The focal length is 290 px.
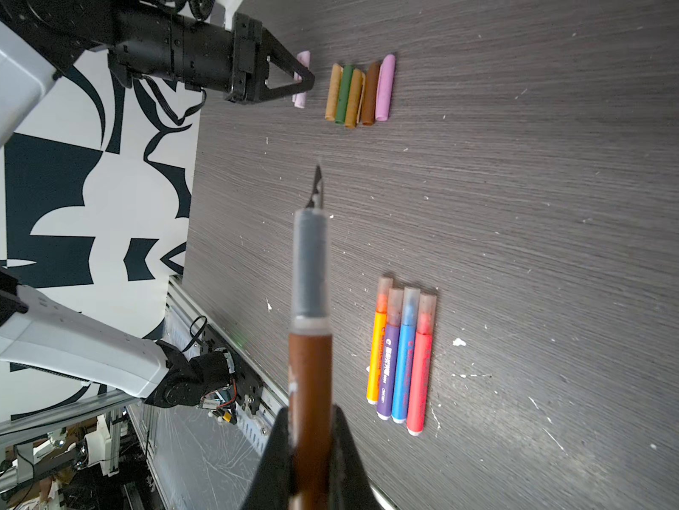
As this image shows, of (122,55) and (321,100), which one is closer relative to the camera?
(122,55)

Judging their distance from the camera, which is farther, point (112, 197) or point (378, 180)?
point (112, 197)

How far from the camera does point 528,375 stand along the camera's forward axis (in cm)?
24.7

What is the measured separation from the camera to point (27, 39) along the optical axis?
0.655 feet

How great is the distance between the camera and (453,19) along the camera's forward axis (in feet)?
0.91

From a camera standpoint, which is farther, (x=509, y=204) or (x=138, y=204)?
(x=138, y=204)

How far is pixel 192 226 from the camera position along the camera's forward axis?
60.8cm

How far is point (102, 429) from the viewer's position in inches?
40.66

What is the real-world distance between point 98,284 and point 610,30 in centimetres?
82.8

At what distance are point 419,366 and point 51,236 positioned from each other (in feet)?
2.23

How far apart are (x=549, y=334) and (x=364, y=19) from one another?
350mm

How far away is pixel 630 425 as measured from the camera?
214 millimetres

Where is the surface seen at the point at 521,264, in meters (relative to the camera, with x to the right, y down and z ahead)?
(0.146, 0.007, 0.248)

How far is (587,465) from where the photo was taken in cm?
22.6

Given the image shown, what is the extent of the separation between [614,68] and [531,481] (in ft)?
0.96

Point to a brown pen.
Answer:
(310,366)

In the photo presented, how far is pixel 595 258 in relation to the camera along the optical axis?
8.77 inches

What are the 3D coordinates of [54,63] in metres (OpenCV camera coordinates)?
(-0.236, -0.150, 0.214)
